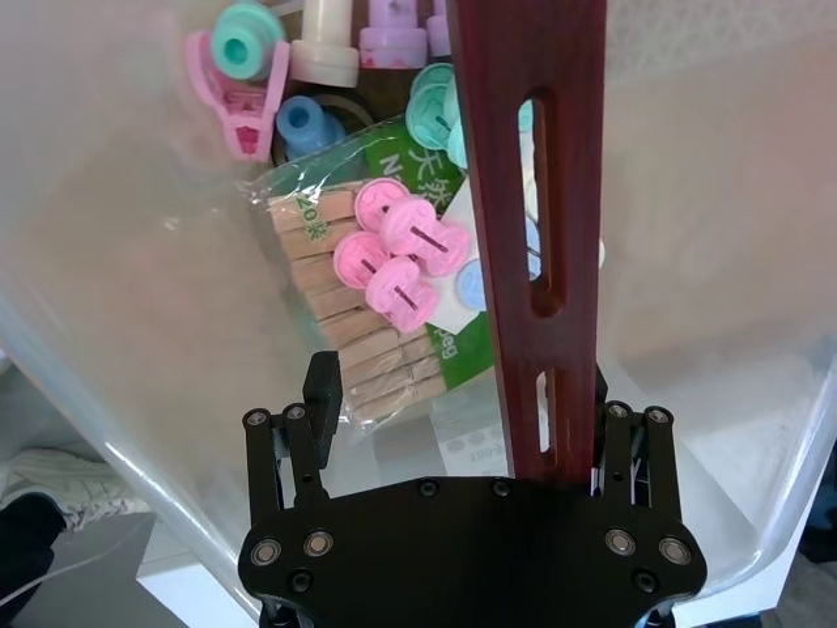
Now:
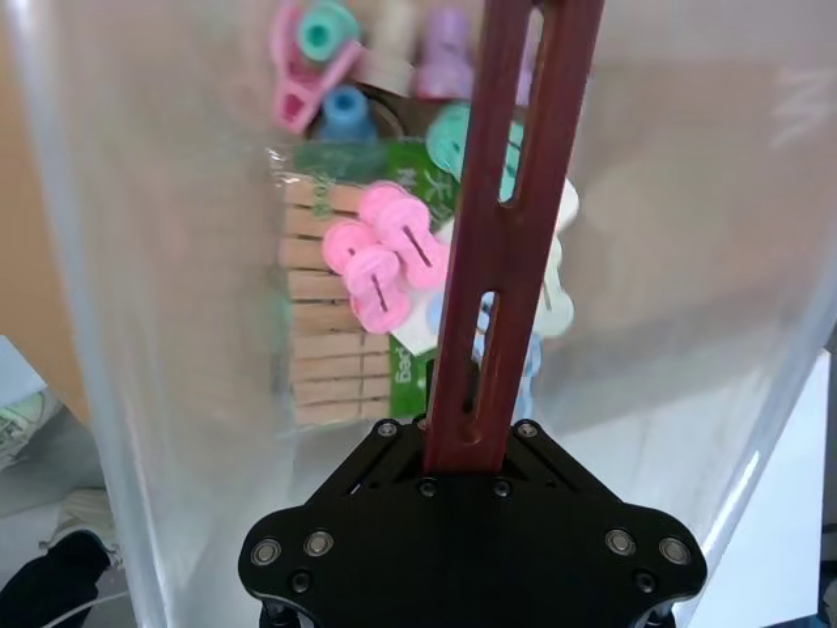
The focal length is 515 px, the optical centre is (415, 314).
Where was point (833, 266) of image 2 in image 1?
out of view
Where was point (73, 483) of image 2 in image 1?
[23, 442]
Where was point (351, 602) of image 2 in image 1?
on the gripper
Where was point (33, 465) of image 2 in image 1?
out of view
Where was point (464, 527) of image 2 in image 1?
on the gripper
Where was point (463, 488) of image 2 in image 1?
on the gripper
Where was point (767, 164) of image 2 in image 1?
out of view
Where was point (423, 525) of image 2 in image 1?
on the gripper
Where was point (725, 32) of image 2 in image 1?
out of view
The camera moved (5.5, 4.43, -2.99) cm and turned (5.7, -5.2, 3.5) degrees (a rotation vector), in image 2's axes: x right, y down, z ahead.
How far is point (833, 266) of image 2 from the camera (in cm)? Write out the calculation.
Match in image 1: out of view, so can't triangulate
Estimated depth ~ 33.5 cm
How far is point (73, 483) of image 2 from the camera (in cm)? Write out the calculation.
Match in image 1: (23, 442)
Lens distortion: small
Corrected for the turn = (23, 442) rotated by (-5.7, 5.2, -3.5) degrees = (91, 510)
Disparity in y = 510 - 483 = 27 px
Pixels from centre = 510 - 314 = 196 px
Depth = (focal length * move down - pixels from centre * move ahead) / disparity = (515 * 4.43 - 196 * (-2.99)) / 27 = (2281.45 - (-586.04)) / 27 = 2867.49 / 27 = 106.2 cm
